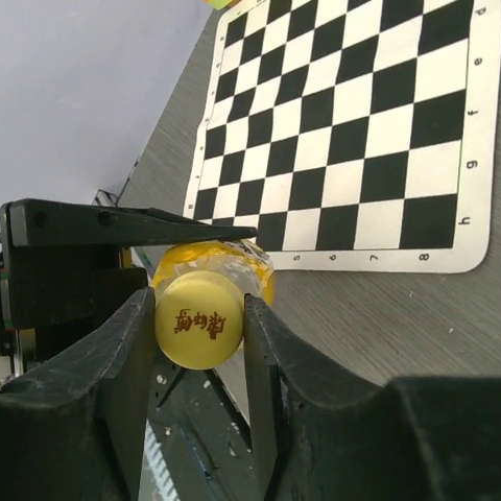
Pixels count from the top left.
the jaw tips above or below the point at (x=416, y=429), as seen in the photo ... Above
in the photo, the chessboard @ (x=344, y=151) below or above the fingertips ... Above
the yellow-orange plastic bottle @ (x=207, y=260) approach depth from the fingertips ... 4.8 cm
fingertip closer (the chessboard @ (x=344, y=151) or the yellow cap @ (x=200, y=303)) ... The yellow cap
